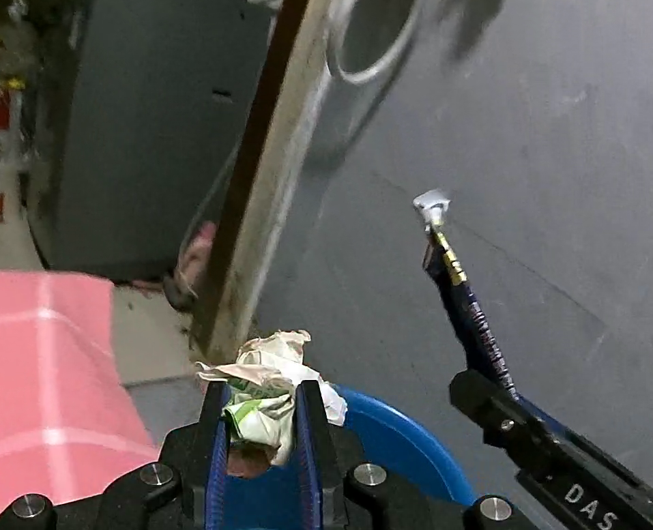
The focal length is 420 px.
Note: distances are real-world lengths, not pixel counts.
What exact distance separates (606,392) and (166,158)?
1.070m

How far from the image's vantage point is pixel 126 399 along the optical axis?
0.235m

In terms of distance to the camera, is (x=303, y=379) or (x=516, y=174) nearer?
(x=303, y=379)

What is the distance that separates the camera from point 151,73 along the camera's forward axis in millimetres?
856

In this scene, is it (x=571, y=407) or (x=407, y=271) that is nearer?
(x=571, y=407)

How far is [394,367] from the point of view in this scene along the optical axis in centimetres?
76.4

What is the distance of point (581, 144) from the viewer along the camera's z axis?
50.8 cm

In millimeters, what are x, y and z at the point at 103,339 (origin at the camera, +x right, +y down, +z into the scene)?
(-163, 54, 273)

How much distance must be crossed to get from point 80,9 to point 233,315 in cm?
82.6

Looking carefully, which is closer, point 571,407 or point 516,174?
point 571,407

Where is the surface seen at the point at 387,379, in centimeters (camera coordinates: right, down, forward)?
(12.0, 21.6, 77.8)

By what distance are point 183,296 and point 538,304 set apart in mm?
923

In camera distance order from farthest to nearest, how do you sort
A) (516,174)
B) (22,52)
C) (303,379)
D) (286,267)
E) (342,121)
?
1. (22,52)
2. (286,267)
3. (342,121)
4. (516,174)
5. (303,379)

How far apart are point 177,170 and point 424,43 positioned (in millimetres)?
699

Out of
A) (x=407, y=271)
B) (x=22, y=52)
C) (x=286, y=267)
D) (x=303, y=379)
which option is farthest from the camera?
(x=22, y=52)

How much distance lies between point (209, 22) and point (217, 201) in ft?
1.665

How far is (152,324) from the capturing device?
1.042m

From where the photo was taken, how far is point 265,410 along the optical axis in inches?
4.28

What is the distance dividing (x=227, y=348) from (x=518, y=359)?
66.3 cm

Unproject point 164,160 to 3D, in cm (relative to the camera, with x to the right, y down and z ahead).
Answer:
(-41.1, -27.5, 100.1)

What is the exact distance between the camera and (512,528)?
0.197 ft

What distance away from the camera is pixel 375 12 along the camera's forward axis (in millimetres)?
713

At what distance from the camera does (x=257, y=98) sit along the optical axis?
2.665ft
